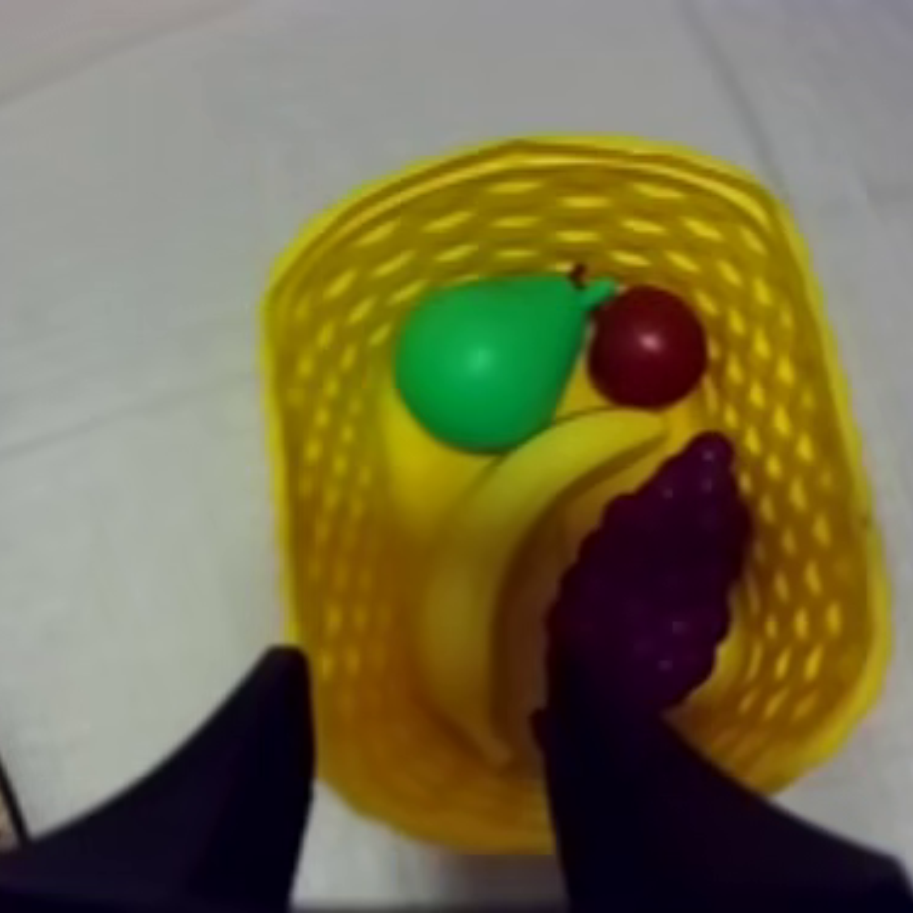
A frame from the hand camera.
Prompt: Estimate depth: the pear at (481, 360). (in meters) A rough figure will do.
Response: 0.33 meters

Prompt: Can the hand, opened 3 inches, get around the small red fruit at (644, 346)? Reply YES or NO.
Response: YES

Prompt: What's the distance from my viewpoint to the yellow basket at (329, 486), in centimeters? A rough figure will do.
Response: 31 centimeters

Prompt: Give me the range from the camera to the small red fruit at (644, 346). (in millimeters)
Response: 346 millimeters

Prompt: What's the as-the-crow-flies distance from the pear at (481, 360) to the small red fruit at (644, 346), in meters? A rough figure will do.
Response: 0.06 meters

